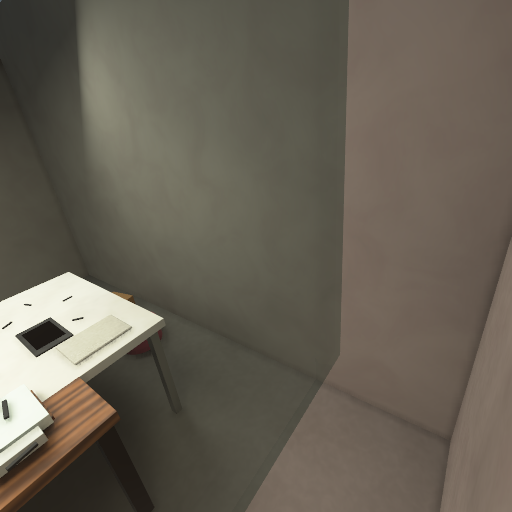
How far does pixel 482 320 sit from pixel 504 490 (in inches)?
37.58

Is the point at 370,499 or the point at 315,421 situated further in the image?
the point at 315,421

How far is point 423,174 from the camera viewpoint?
1.158 m

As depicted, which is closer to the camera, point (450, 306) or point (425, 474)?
point (450, 306)

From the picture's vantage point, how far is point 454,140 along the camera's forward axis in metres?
1.057

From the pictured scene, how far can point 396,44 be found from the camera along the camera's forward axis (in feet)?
3.416

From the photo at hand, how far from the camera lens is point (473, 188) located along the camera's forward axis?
42.59 inches

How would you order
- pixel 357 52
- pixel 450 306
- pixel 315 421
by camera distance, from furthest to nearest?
pixel 315 421 → pixel 450 306 → pixel 357 52

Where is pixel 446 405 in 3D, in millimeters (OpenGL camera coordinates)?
(988, -775, -1528)

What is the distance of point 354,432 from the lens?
170.2cm

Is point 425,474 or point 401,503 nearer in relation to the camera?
point 401,503

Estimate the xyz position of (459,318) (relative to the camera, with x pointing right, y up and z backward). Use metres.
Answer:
(0.901, -0.277, -1.306)

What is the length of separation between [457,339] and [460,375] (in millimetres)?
210

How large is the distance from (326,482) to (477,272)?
1244 millimetres

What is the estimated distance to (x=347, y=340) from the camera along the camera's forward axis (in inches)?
68.61

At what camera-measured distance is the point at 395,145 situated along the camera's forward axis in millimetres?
1173

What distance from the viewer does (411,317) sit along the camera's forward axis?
56.68 inches

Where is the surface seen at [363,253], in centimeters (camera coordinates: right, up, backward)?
(52.9, 1.2, -145.0)

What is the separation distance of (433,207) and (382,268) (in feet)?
1.194

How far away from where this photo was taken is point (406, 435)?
1656 millimetres

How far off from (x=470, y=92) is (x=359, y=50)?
1.375ft

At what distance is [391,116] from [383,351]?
3.879ft

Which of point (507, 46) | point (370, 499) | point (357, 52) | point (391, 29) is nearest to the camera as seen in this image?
point (507, 46)
